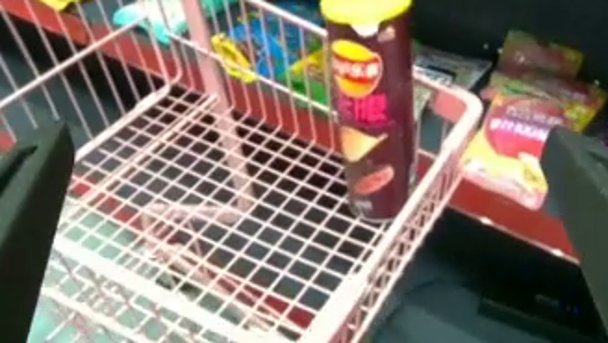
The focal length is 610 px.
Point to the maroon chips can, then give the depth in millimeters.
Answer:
(371, 99), 481 millimeters

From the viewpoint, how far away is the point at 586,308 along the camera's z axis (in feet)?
3.335

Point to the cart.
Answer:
[416, 223]

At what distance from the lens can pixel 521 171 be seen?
0.728 m

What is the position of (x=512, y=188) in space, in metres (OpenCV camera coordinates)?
(0.245, 0.019, 0.722)

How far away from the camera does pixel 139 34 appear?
3.043 ft

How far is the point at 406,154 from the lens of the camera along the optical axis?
20.56 inches

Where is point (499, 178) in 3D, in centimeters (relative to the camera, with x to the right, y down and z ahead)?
(23.2, 0.8, 72.8)

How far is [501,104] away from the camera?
78.4cm

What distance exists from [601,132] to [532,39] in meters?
0.195

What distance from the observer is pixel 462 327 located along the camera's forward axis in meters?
1.048

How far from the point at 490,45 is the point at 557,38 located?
96 millimetres

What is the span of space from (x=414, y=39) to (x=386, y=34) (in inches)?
22.58

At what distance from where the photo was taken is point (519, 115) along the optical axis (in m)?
0.770

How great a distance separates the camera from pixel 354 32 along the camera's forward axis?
0.448m
